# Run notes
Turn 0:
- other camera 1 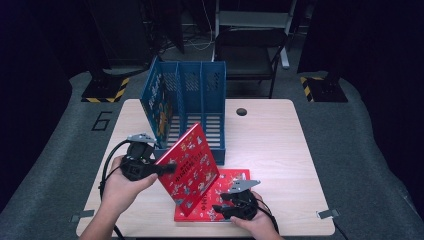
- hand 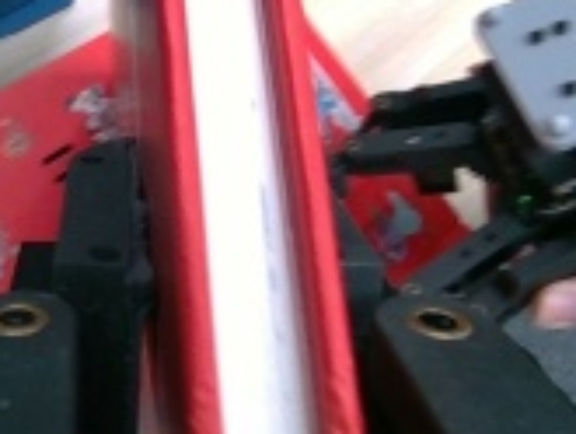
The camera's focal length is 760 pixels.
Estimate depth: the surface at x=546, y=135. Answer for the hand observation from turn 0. 9.3in.
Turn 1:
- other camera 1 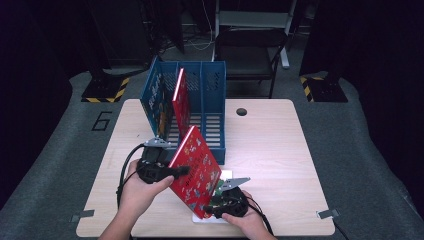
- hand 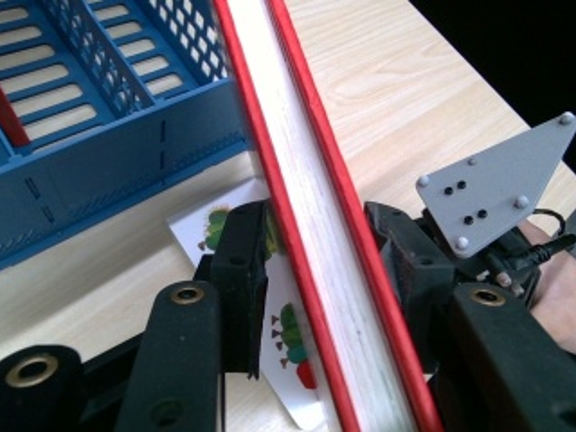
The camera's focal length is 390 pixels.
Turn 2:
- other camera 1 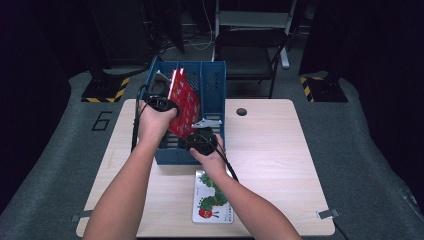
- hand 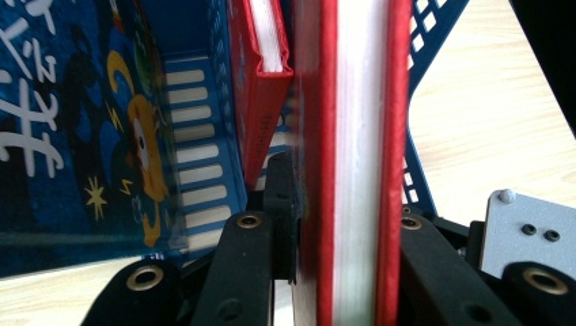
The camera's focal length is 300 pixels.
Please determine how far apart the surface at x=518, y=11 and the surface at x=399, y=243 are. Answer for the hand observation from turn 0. 5.4in.
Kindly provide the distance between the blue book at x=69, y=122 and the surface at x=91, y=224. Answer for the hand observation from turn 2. 1.6in.
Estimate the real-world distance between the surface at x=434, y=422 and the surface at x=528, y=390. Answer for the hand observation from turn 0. 0.4in.
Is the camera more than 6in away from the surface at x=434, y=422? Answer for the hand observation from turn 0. No.
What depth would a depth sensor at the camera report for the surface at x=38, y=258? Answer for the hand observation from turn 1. 10.3in.
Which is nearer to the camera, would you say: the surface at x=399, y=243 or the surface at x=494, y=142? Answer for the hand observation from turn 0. The surface at x=494, y=142.
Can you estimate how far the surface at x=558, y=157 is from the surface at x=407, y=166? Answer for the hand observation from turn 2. 11.9in.
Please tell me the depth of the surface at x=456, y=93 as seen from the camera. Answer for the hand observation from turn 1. 18.4in.
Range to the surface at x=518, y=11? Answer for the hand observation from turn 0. 10.0in.
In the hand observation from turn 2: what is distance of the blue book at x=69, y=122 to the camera 4.3in.
